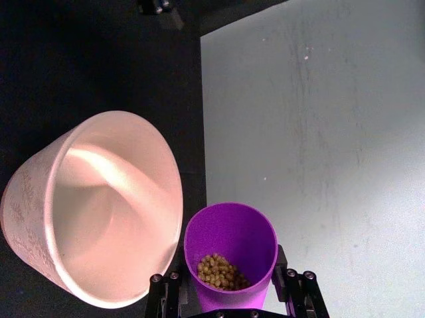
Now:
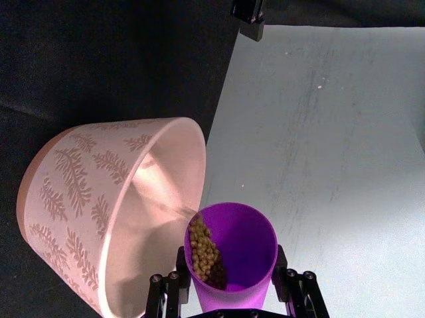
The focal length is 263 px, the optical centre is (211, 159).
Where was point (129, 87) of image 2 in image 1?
[87, 109]
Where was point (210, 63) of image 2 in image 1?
[176, 71]
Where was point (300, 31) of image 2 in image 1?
[269, 14]
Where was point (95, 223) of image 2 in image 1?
[38, 212]
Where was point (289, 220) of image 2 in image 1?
[323, 197]
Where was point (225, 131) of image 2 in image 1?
[231, 133]
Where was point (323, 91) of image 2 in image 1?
[311, 60]
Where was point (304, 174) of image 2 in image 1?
[321, 146]
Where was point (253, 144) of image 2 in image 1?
[261, 135]
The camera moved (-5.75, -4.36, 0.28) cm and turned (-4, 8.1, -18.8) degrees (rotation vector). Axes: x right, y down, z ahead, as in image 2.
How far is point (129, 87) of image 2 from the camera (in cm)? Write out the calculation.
Same point in image 1: (87, 109)
Lens distortion: small
Corrected for the turn = (87, 109) rotated by (4, -8.1, 18.8) degrees = (64, 37)
Shift in x = 64 − 129 = -65 px
Pixels from centre = 64 − 211 = -147 px
Depth = (focal length × move right − pixels from centre × move ahead) ÷ shift = (263 × (-5.75) − (-147) × 0.28) ÷ (-65) = (-1512.25 − (-41.16)) ÷ (-65) = -1471.09 ÷ (-65) = 22.6 cm
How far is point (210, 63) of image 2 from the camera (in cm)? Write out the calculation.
Same point in image 1: (176, 71)
Lens distortion: small
Corrected for the turn = (176, 71) rotated by (4, -8.1, 18.8) degrees = (172, 35)
Shift in x = 172 − 210 = -38 px
Pixels from centre = 172 − 211 = -39 px
Depth = (focal length × move right − pixels from centre × move ahead) ÷ shift = (263 × (-5.75) − (-39) × 0.28) ÷ (-38) = (-1512.25 − (-10.92)) ÷ (-38) = -1501.33 ÷ (-38) = 39.5 cm
